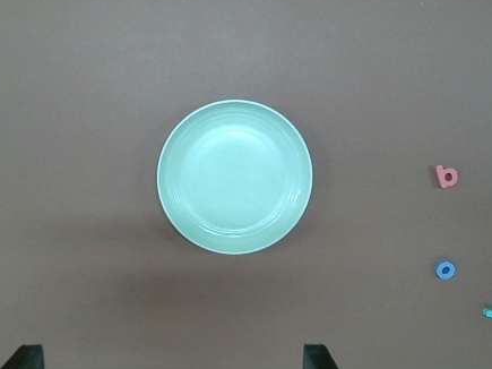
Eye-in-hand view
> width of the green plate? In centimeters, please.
19.8 cm
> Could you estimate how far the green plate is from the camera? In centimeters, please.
57.7 cm
